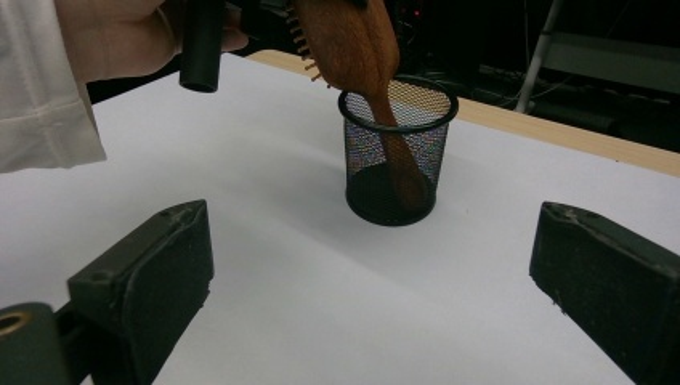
Query: what is distance of the spot at (435,334) to the camera
I need it in metres. Digits only.
Result: 0.225
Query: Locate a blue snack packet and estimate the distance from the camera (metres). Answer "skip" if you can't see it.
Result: skip
Query: Estimate the camera's range to the spot at (392,231). I need it in metres. Digits only.
Result: 0.294
